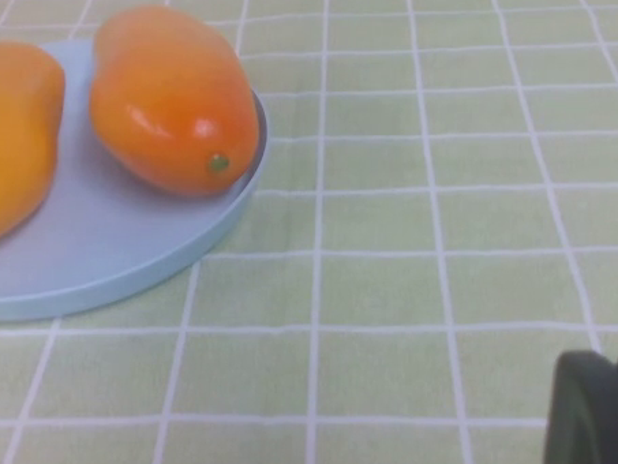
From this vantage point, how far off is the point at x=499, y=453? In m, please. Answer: roughly 0.265 m
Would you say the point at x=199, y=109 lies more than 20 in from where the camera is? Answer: no
